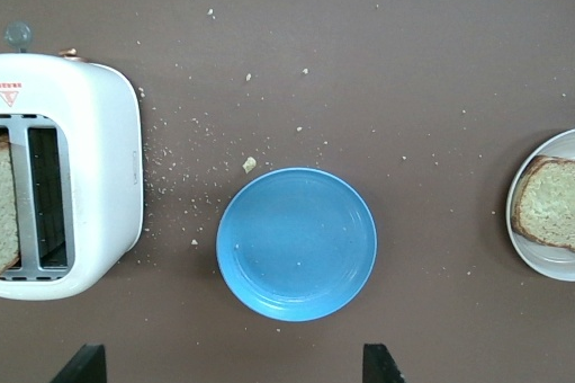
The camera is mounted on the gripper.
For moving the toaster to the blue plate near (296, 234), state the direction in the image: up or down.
down
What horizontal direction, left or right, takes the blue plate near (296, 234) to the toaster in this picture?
left
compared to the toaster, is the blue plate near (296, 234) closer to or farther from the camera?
farther
